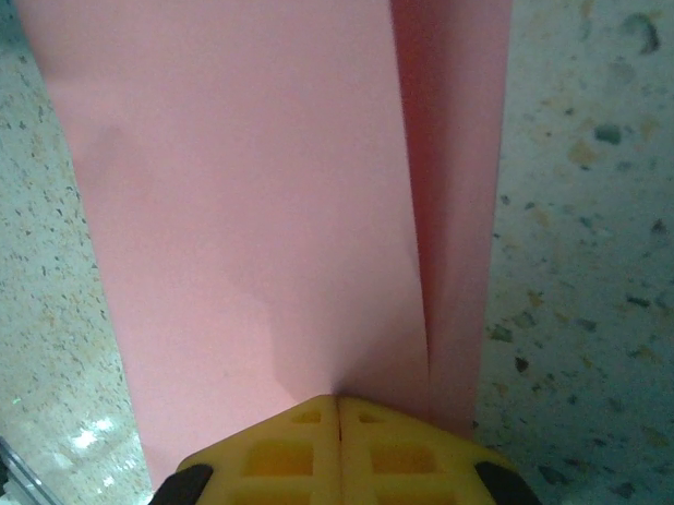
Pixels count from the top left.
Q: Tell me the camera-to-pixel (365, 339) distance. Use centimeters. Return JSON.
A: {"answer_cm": 8.0}
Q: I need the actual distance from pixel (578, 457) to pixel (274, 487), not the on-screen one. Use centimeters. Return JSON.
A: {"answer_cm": 4.8}
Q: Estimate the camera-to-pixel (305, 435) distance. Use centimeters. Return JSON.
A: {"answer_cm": 7.2}
